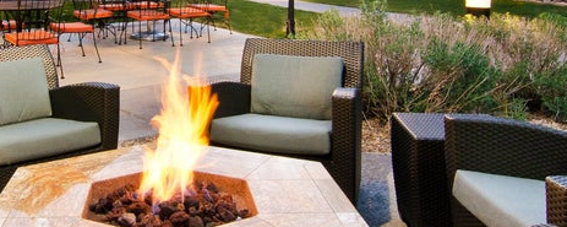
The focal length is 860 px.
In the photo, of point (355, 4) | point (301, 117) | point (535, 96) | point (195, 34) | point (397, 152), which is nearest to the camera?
point (397, 152)

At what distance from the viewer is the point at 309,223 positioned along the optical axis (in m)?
3.57

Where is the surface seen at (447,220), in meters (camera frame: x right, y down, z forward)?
(0.83, 0.54, 4.59)

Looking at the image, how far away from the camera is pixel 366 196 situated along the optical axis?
18.3ft

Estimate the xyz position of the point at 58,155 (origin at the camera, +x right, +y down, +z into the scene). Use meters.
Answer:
(-1.36, 0.26, 5.07)

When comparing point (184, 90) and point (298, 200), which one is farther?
point (184, 90)

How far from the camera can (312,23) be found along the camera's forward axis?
8974mm

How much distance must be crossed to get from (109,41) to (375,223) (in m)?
9.37

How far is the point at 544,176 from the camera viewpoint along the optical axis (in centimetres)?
437

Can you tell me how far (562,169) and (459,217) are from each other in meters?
0.57

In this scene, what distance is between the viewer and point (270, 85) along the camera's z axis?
19.5 ft

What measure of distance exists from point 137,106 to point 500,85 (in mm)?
3355

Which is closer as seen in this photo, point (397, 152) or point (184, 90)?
point (397, 152)

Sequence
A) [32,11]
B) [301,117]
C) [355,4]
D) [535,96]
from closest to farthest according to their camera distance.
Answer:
[301,117] < [535,96] < [32,11] < [355,4]

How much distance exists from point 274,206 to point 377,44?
4042 mm

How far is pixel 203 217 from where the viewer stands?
12.1ft

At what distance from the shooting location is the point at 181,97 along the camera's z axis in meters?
7.84

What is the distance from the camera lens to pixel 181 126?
552 cm

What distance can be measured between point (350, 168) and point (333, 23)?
129 inches

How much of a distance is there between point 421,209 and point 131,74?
251 inches

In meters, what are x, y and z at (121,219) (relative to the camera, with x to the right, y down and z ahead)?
(-0.68, 0.45, 3.58)

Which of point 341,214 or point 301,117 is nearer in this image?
point 341,214

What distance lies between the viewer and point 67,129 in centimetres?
520
